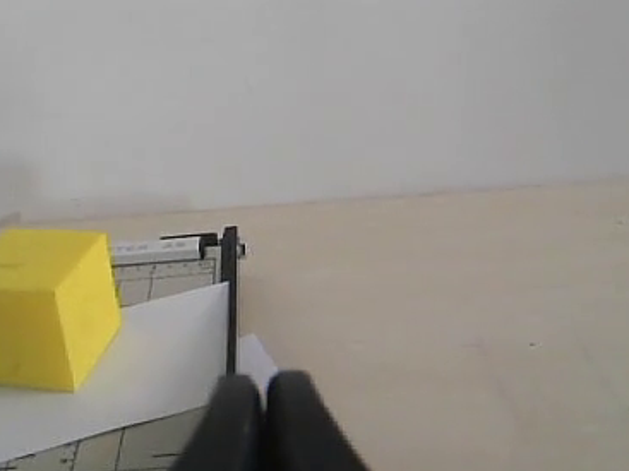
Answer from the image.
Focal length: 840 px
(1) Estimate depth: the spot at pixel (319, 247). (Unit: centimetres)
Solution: 63.4 cm
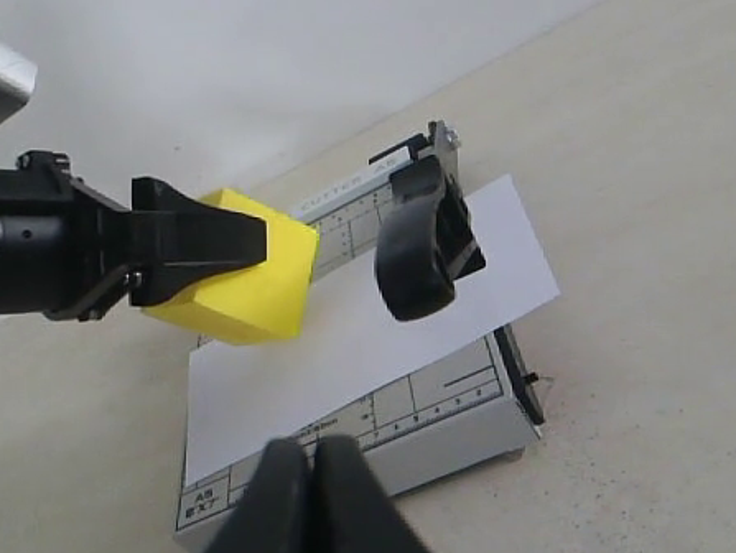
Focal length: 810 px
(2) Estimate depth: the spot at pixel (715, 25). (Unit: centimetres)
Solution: 52.3 cm
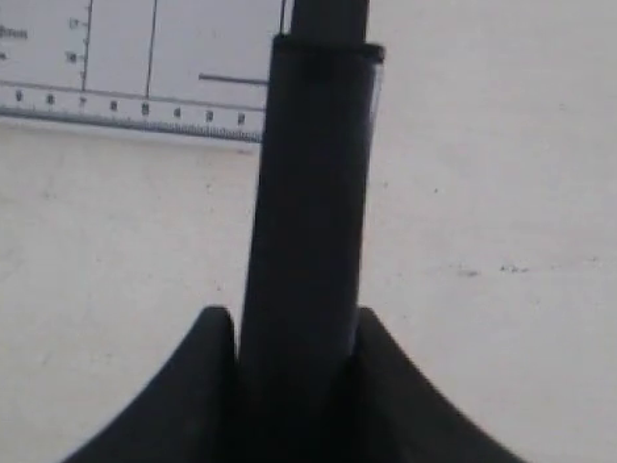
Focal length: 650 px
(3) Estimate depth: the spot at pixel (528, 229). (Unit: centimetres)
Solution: 24.0 cm
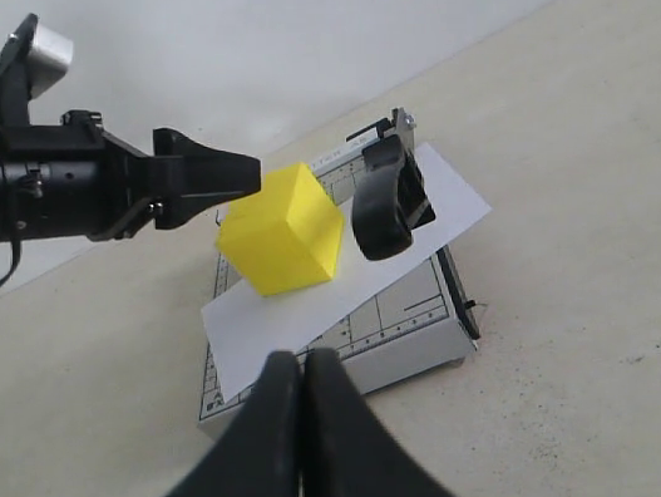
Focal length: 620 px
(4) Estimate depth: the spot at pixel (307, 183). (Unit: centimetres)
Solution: 42.1 cm
